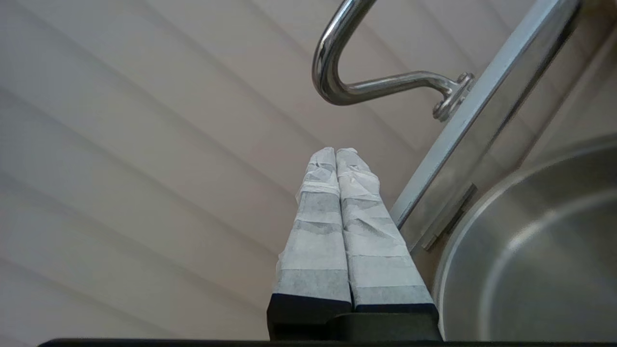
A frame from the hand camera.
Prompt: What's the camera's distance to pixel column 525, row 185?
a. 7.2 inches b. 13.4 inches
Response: b

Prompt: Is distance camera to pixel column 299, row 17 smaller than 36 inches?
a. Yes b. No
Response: a

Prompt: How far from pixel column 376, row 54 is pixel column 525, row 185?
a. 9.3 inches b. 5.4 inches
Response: a

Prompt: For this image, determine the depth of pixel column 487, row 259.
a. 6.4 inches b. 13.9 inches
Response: b

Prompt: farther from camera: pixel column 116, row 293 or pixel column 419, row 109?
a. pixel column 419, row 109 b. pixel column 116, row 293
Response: a

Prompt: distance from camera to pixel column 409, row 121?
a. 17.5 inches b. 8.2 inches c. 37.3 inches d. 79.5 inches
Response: a

